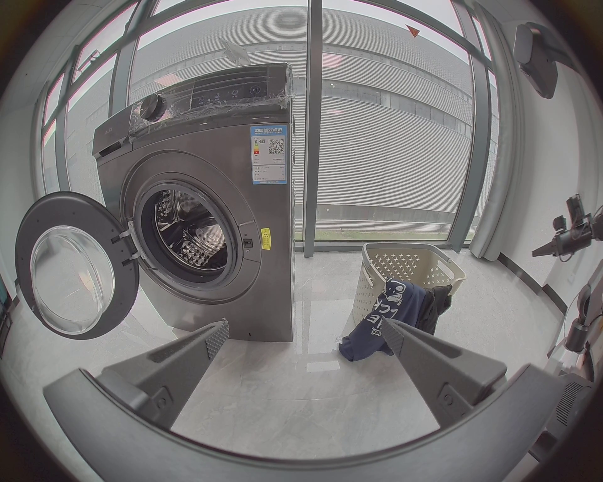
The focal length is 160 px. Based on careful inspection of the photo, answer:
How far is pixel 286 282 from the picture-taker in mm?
424

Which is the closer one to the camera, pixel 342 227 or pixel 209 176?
pixel 209 176

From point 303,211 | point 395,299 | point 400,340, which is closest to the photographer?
point 400,340

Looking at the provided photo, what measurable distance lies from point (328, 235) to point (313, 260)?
0.863ft

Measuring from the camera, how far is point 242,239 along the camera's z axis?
0.37m

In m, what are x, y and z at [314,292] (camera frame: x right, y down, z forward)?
(0.072, 0.280, 0.858)

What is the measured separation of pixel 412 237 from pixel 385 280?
1.21m

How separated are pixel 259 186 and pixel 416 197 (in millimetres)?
1348

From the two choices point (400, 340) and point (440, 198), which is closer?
point (400, 340)

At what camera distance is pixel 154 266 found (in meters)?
0.41

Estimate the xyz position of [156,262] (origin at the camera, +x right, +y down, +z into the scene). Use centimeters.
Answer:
(-45.1, 6.9, 40.3)

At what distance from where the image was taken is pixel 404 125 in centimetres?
87.5

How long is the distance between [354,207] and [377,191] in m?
0.21

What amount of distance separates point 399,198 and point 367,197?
283 millimetres

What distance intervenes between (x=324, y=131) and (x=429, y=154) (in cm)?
84.8

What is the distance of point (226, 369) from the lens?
1.556 feet

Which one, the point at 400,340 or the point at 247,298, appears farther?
the point at 247,298

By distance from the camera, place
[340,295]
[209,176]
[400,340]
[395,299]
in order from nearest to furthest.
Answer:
1. [400,340]
2. [209,176]
3. [395,299]
4. [340,295]

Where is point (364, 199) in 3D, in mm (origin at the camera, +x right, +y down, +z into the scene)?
(463, -301, 1139)

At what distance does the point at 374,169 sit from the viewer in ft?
3.40

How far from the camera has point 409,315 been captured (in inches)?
15.82

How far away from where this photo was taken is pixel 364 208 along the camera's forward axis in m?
1.17

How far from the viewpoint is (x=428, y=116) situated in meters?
0.83
